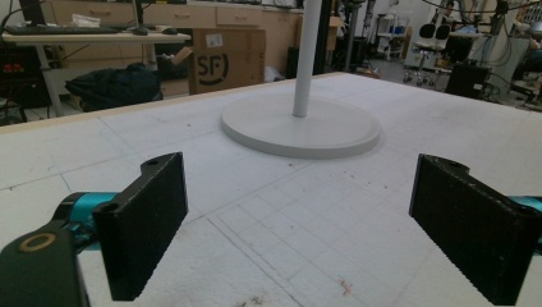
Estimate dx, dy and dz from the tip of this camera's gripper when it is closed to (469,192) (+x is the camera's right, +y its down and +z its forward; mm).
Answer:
(40, 2, -45)

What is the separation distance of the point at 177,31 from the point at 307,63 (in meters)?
1.561

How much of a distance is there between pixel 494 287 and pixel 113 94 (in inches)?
48.00

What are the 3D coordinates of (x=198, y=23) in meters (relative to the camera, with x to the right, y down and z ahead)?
(-0.611, -1.096, 2.331)

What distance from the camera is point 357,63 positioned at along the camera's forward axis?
357.8 cm

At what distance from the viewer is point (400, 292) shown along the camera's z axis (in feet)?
0.507

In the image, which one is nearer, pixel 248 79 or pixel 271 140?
pixel 271 140

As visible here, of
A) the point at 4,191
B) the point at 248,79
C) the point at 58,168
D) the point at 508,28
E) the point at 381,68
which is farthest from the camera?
the point at 381,68

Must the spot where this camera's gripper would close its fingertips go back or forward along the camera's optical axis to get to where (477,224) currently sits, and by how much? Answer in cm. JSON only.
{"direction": "back", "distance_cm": 4.7}

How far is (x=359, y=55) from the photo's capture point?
3.530m

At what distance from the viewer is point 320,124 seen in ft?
1.146

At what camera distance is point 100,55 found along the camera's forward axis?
1885mm

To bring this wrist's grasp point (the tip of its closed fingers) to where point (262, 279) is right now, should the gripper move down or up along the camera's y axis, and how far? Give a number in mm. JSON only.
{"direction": "down", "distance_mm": 64}

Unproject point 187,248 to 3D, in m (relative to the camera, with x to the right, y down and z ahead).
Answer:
(-0.053, 0.060, 0.175)

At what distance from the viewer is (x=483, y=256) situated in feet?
0.211

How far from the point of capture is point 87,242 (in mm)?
69

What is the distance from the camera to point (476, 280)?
68 millimetres

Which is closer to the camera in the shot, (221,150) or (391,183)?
(391,183)

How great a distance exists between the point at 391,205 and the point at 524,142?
279 millimetres

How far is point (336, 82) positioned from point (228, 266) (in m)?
0.543

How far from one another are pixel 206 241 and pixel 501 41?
3.679 meters

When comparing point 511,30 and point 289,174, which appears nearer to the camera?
point 289,174

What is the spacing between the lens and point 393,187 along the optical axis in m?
0.250

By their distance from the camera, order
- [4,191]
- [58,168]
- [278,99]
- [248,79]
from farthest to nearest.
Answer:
[248,79]
[278,99]
[58,168]
[4,191]

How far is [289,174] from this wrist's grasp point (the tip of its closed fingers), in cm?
14.8

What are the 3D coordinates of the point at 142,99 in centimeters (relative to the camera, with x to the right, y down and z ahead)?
(-50.9, -21.6, 109.4)

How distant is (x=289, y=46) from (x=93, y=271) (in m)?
3.217
